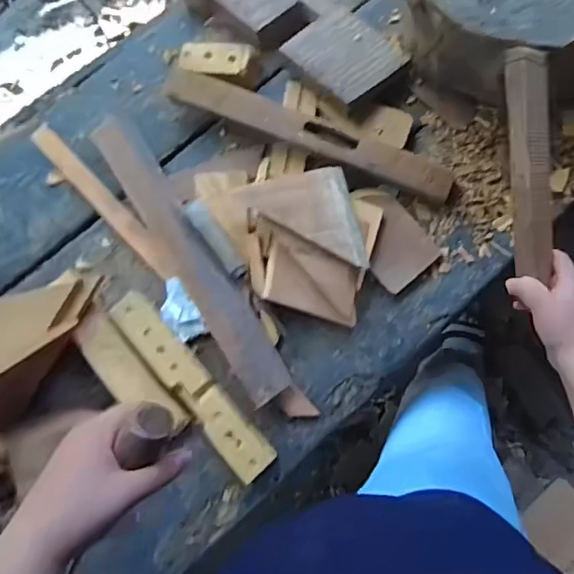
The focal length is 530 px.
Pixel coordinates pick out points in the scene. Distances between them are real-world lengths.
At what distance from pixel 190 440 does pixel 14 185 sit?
1.502 ft

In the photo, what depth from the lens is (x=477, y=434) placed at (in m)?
0.74

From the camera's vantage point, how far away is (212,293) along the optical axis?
0.73 m

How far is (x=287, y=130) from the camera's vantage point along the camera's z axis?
28.52 inches

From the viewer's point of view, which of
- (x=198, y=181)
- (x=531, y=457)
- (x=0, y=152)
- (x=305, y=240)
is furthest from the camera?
(x=531, y=457)

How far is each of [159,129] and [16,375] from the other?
0.38 meters

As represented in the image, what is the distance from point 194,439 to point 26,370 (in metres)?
0.22

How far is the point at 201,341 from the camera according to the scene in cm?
76.1

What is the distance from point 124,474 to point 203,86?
0.54 metres

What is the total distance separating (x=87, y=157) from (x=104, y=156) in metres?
0.03

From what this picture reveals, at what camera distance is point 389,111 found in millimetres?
726

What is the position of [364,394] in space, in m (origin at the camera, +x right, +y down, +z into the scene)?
(0.107, 0.140, 0.719)

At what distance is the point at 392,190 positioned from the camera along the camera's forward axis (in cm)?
74.8

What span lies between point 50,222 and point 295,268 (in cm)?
37.7

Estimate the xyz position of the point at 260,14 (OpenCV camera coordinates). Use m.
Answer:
(-0.040, -0.404, 0.751)

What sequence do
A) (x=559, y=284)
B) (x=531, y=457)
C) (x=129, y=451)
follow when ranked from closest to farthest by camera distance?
(x=129, y=451)
(x=559, y=284)
(x=531, y=457)

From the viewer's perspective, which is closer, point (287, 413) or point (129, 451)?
point (129, 451)

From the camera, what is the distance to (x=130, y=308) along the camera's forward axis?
751mm

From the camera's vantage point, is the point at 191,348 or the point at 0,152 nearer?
the point at 191,348

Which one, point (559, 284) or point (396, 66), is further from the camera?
point (396, 66)

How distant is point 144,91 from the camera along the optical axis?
833mm

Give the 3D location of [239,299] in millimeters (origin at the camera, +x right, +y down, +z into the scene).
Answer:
(-59, 13, 724)

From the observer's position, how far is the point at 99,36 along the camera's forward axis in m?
1.48
